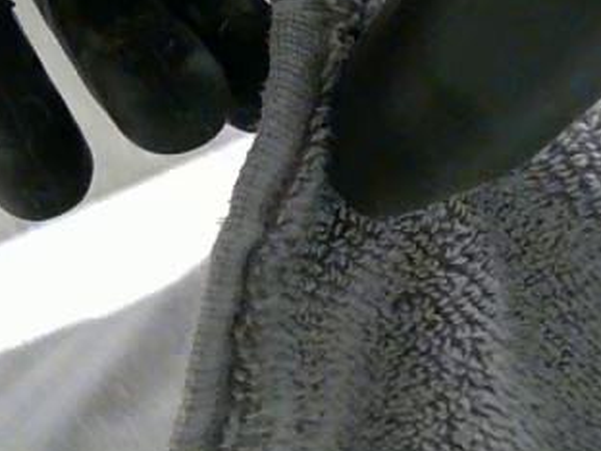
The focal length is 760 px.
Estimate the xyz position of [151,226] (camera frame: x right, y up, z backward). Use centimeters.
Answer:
(-12.5, -0.1, -62.7)

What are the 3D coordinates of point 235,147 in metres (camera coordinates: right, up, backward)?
(-0.069, 0.082, -0.793)

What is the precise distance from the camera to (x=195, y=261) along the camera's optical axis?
53.0 cm

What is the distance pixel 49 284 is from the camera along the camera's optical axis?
1.847 feet

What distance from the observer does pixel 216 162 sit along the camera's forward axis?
755 millimetres

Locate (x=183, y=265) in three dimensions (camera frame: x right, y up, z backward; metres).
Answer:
(-0.082, -0.027, -0.529)

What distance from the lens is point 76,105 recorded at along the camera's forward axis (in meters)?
0.709

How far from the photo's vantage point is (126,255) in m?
0.579

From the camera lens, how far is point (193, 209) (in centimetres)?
64.2

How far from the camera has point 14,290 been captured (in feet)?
1.865

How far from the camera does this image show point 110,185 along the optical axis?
0.743 meters

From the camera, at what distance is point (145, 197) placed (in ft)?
2.329
